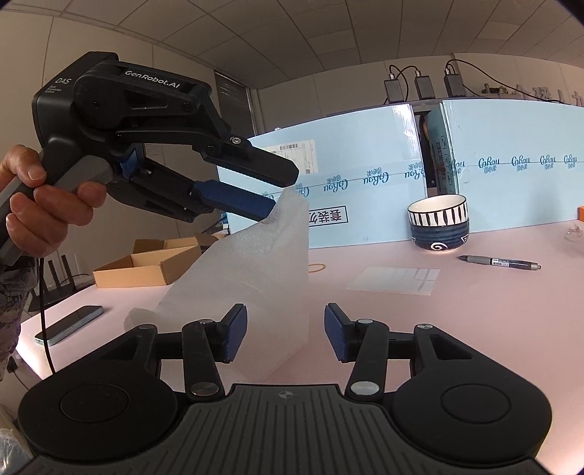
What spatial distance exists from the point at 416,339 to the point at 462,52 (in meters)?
4.943

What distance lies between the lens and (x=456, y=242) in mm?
387

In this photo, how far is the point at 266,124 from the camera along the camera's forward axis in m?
4.332

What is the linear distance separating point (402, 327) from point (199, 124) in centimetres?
24.5

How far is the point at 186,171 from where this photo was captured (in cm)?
254.0

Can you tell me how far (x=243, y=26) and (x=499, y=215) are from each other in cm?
298.2

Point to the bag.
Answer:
[255, 270]

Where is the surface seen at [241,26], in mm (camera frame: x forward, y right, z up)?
(2182, -443, 2307)

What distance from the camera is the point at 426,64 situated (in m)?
3.170

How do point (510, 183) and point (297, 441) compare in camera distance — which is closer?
point (297, 441)

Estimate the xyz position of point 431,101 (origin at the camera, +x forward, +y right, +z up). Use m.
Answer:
(0.520, 0.355, 0.345)

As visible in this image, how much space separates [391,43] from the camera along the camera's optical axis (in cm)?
279.7

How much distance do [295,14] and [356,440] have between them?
3172mm

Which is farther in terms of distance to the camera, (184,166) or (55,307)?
(184,166)

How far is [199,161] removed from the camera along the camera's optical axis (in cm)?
273.5

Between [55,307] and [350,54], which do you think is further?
[350,54]

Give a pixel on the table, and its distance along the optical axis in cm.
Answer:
[474, 311], 22.8 cm

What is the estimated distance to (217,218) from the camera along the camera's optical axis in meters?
2.976

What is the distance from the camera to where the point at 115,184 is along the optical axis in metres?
0.173
